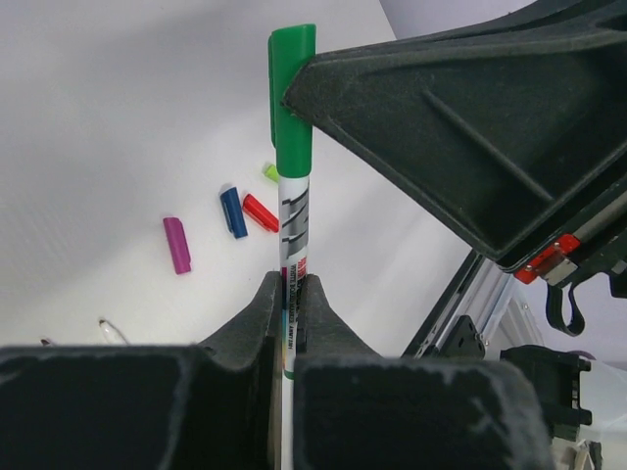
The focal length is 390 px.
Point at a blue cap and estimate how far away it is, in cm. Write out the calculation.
Pixel: (229, 198)
Edge pixels: (227, 190), (239, 237)
Span in the image = √((239 - 227)² + (237 - 190)²) = 49 px
Physical span ≈ 3.9 cm
Distance from the camera = focal length × physical span / span in the image = 390 × 3.9 / 49 = 31.0 cm
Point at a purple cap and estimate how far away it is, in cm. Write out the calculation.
Pixel: (174, 232)
Edge pixels: (171, 217), (185, 272)
Span in the image = √((185 - 171)² + (272 - 217)²) = 57 px
Physical span ≈ 4.1 cm
Distance from the camera = focal length × physical span / span in the image = 390 × 4.1 / 57 = 28.1 cm
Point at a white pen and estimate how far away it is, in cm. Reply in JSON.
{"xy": [114, 337], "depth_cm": 24.5}
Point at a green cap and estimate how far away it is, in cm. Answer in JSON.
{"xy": [290, 44], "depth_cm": 9.7}
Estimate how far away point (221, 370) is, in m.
0.041
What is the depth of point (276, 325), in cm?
9.7
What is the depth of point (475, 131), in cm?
10.0
